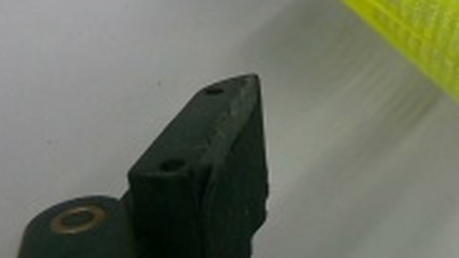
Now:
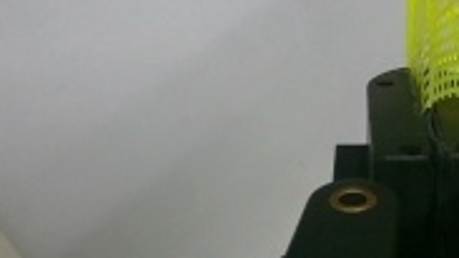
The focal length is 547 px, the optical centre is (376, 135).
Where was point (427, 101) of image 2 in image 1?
moved
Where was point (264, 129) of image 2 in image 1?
[100, 28]
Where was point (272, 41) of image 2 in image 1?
out of view
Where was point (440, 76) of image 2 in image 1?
moved
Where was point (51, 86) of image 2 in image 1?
out of view
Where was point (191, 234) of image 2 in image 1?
out of view
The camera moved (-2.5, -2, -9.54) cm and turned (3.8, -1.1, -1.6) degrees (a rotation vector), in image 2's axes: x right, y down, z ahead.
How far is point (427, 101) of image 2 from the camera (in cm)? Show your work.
Same point in image 1: it moved, so can't triangulate
Estimated depth ≈ 11.2 cm
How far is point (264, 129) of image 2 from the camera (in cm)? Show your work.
Same point in image 1: (100, 28)
Lens distortion: small
With the camera's turn undone = (100, 28) rotated by (-3.8, 1.1, 1.6) degrees = (119, 59)
Disparity in x = 119 - 264 = -145 px
Pixels from centre = 119 - 376 = -257 px
Depth = (focal length * move right - pixels from centre * move ahead) / disparity = (547 * (-2.5) - (-257) * (-9.54)) / (-145) = (-1367.5 - 2451.78) / (-145) = -3819.28 / (-145) = 26.3 cm
